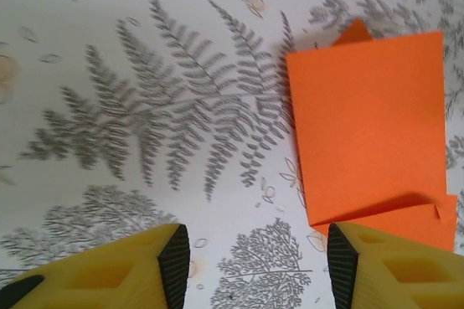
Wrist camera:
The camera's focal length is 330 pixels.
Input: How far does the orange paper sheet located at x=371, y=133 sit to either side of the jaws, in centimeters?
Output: 6.7 centimeters right.
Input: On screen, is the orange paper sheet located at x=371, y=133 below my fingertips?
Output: No.
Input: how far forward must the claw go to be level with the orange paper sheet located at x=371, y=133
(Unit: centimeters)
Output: 9.8 centimeters.
